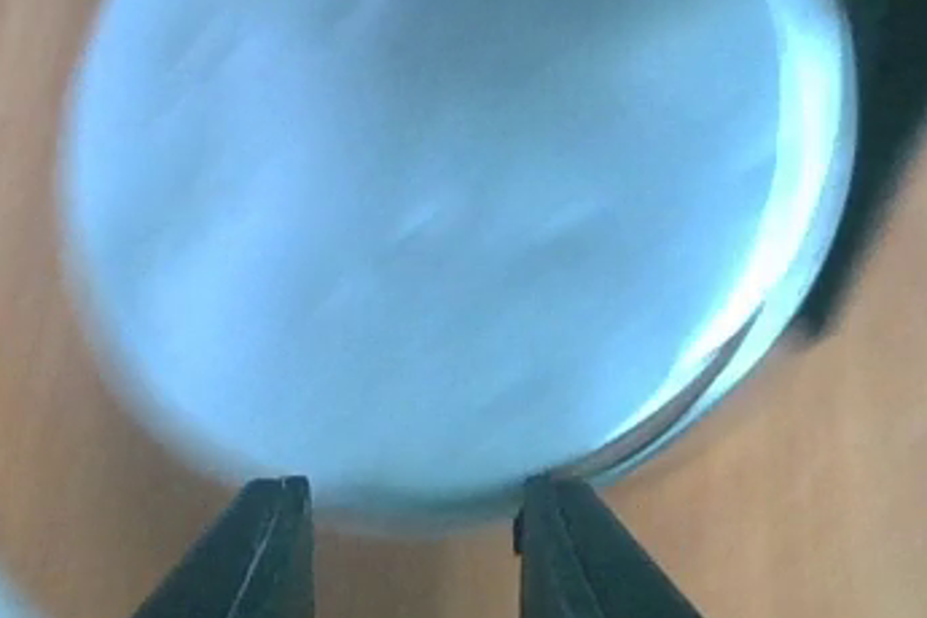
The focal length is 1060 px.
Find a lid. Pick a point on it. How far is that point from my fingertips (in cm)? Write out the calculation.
Where the fingertips would meet: pixel (419, 548), depth ≈ 9.5 cm
Lid: pixel (450, 141), depth ≈ 10.4 cm
Forward = object depth − fingertip depth = 10.4 − 9.5 = 0.9 cm
Right of the fingertips ≈ 0.3 cm
Down from the fingertips ≈ -3.7 cm
Straight-line distance = √(forward² + right² + down²) = √(0.9² + 0.3² + (-3.7)²) = 3.8 cm
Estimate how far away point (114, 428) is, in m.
0.186
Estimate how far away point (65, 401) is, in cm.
19.1
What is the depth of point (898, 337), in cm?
14.5
